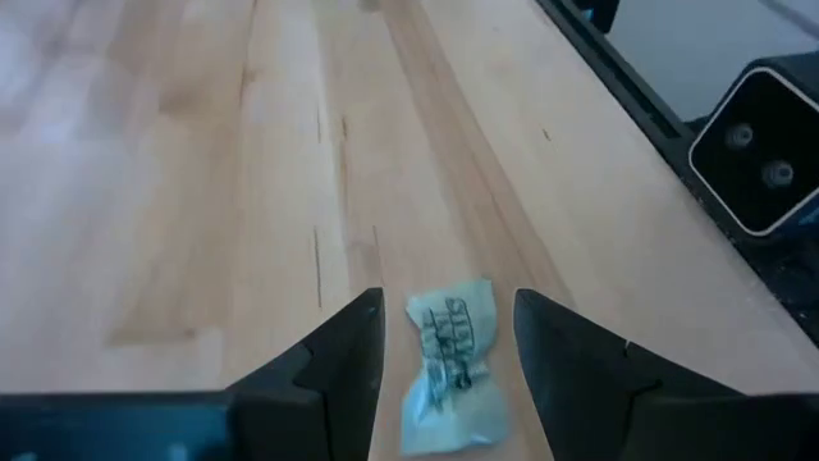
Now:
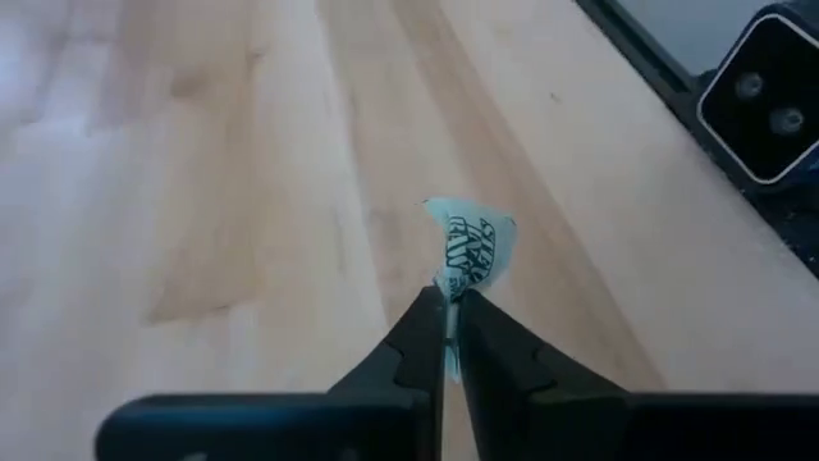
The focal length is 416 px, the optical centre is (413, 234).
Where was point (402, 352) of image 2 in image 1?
on the gripper
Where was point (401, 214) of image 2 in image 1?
[384, 246]
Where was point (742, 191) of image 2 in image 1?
[733, 241]
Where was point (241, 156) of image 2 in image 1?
[224, 177]
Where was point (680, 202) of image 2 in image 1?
[669, 249]
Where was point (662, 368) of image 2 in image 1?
hidden
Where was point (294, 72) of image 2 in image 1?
[287, 95]
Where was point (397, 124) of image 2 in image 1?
[386, 153]
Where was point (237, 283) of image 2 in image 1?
[207, 309]
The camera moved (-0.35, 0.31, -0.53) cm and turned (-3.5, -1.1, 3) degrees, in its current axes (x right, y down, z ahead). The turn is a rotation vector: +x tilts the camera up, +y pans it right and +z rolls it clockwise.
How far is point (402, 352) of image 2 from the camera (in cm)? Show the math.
In image 1: it moves with the camera, so can't triangulate
Depth ≈ 7.0 cm
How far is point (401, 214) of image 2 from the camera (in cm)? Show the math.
In image 1: (384, 246)
Lens distortion: small
With the camera's turn undone = (384, 246) rotated by (3.5, 1.1, -3) degrees = (392, 222)
Shift in x = 392 - 401 = -9 px, too small to triangulate
Depth ≈ 16.5 cm
